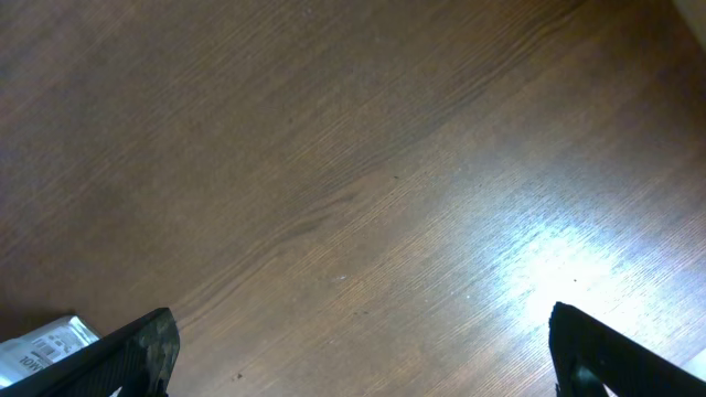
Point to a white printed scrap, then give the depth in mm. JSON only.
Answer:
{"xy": [42, 336], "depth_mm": 322}

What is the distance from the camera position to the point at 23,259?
0.365m

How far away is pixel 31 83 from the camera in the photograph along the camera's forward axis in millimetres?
352

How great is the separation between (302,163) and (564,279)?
12.05 inches

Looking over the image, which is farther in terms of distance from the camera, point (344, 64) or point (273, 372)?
point (273, 372)

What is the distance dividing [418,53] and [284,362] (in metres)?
0.352

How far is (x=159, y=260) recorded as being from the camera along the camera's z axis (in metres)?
0.370

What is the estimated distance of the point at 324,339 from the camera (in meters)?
0.382

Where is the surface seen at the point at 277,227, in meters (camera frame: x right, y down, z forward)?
(-0.075, 0.032, 0.370)

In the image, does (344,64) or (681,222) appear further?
(681,222)

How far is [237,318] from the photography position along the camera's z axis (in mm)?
377

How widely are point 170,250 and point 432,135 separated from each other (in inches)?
11.65

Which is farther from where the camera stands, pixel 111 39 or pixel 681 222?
pixel 681 222

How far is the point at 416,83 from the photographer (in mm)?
361

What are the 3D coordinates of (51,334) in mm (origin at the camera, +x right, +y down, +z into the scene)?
(-278, 128, 330)

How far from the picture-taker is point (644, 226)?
1.252 ft

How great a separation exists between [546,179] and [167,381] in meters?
0.388

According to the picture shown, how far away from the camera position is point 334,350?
0.383 meters
